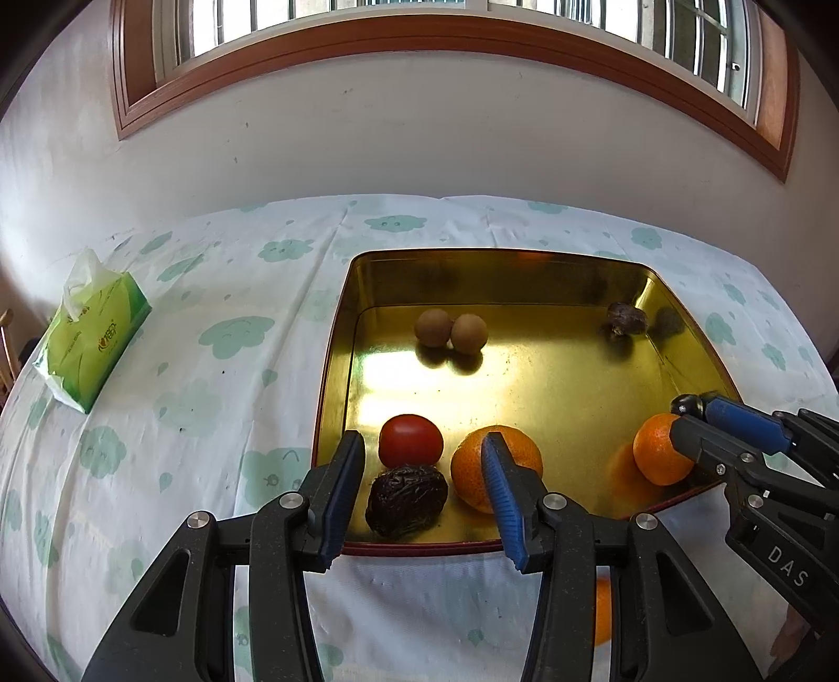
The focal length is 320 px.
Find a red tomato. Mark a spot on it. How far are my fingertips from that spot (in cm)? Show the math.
Where the fingertips would meet: pixel (421, 439), depth ≈ 13.1 cm
Red tomato: pixel (410, 439), depth ≈ 14.2 cm
Forward = object depth - fingertip depth = 14.2 - 13.1 = 1.1 cm
Right of the fingertips ≈ -0.5 cm
Down from the fingertips ≈ 0.3 cm
Total distance = √(forward² + right² + down²) = √(1.1² + (-0.5)² + 0.3²) = 1.2 cm
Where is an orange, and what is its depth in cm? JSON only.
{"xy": [472, 472], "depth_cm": 12.8}
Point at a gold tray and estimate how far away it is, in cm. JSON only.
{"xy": [525, 278], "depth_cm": 22.6}
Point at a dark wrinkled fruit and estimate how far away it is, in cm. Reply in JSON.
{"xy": [627, 318], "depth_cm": 20.3}
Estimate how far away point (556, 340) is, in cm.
22.1
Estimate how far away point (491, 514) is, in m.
0.14
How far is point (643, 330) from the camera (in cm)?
20.6
